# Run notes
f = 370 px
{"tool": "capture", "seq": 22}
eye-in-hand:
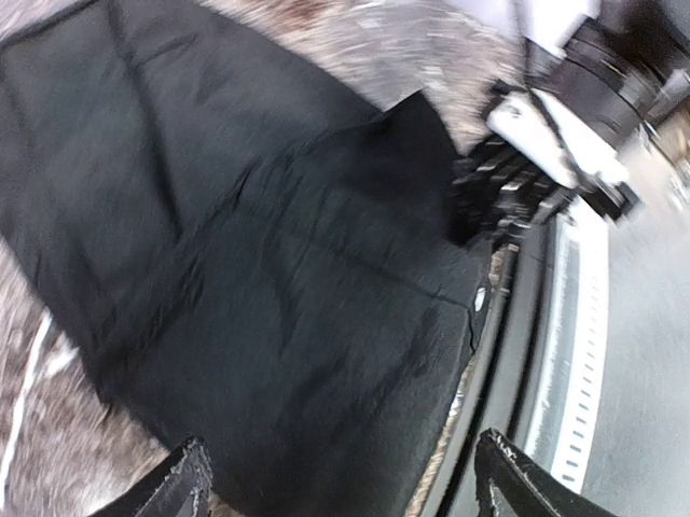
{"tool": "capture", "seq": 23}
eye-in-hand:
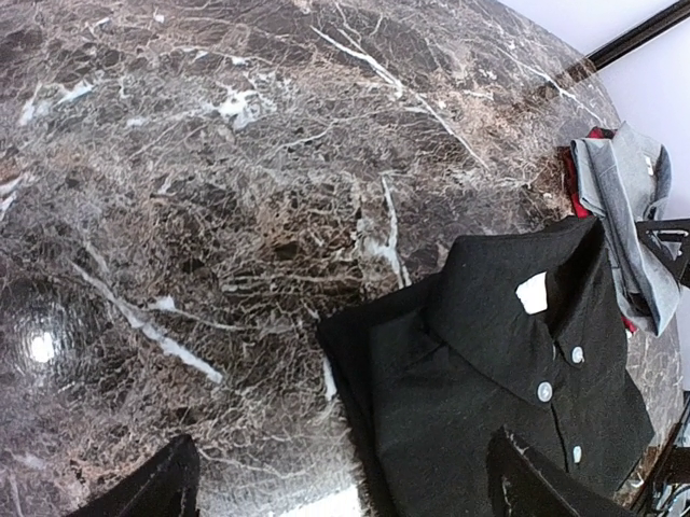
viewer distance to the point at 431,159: 24.1 centimeters
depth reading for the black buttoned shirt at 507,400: 18.3 centimeters
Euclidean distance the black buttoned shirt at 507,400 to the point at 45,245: 24.7 centimeters
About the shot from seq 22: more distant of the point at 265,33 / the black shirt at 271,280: the point at 265,33
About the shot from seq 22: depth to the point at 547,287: 25.3 centimeters
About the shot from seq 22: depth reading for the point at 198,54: 24.4 centimeters
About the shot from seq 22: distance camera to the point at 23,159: 16.9 centimeters
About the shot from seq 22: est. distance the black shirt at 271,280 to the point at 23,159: 18.0 centimeters
